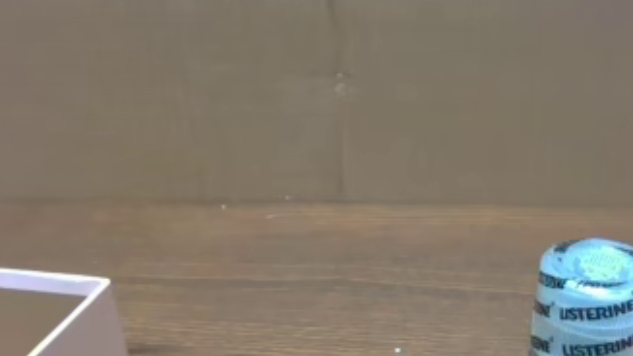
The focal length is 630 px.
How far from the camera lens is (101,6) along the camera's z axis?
0.605 m

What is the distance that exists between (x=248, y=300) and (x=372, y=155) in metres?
0.208

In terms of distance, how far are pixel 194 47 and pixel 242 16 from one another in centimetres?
5.7

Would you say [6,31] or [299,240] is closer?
[299,240]

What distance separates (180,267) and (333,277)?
0.438 ft

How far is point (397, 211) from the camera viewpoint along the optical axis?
0.608m

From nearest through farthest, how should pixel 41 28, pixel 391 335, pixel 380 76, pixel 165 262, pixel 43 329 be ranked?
pixel 43 329, pixel 391 335, pixel 165 262, pixel 380 76, pixel 41 28

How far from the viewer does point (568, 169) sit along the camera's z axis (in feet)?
1.908

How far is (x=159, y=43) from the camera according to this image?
60.9 cm

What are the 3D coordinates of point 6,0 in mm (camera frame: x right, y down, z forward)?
(-296, -168, 619)

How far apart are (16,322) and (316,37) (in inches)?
13.98

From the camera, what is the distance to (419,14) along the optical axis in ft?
1.825

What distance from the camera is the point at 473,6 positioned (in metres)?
0.545

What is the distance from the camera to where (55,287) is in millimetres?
325

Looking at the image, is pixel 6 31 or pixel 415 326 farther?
pixel 6 31

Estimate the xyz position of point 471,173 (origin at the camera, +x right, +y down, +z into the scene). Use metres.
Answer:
(0.148, -0.004, 0.601)

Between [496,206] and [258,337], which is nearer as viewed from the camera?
[258,337]

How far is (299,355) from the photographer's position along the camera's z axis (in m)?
0.411

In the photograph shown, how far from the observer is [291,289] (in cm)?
48.9

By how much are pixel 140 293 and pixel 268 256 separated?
111 mm

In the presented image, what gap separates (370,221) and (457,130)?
117 mm

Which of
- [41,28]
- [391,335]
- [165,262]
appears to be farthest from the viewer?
[41,28]

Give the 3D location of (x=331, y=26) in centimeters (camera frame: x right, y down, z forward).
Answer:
(1.4, -13.5, 57.4)
